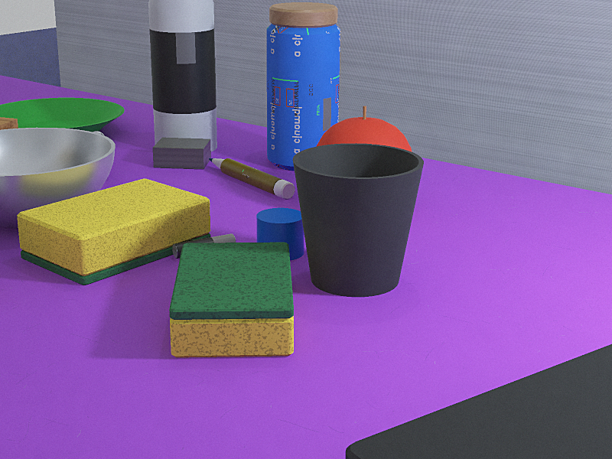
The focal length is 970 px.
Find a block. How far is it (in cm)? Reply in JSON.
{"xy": [181, 153], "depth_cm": 86.7}
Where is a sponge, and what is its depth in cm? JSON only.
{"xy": [112, 229], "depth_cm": 62.6}
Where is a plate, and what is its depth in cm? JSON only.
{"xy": [63, 113], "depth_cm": 103.4}
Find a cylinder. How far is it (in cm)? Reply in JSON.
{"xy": [281, 229], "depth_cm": 65.5}
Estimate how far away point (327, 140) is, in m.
0.739
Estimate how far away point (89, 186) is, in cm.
71.1
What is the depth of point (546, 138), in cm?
109.0
